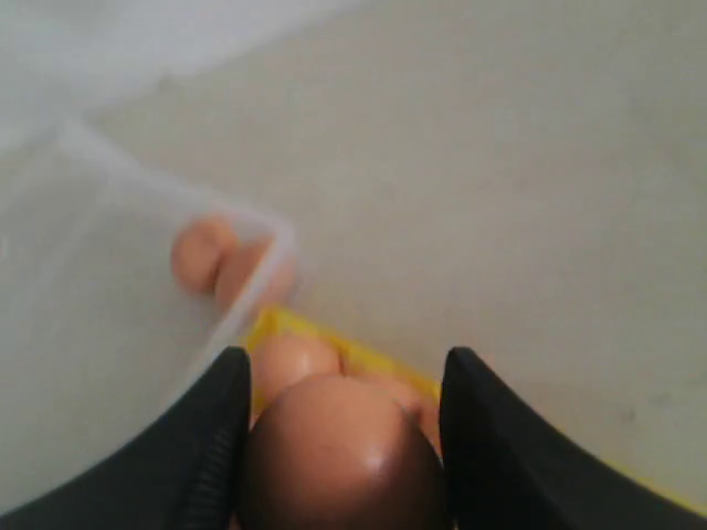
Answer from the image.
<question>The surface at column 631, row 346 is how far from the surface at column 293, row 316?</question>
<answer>18.7 centimeters</answer>
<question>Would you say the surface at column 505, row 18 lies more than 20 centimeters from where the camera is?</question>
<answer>yes</answer>
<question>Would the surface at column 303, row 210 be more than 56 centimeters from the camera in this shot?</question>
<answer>no</answer>
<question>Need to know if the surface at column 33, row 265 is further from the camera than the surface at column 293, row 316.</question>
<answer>yes</answer>
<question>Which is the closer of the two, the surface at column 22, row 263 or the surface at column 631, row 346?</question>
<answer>the surface at column 631, row 346</answer>
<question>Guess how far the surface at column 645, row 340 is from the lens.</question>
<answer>26.9 centimeters</answer>
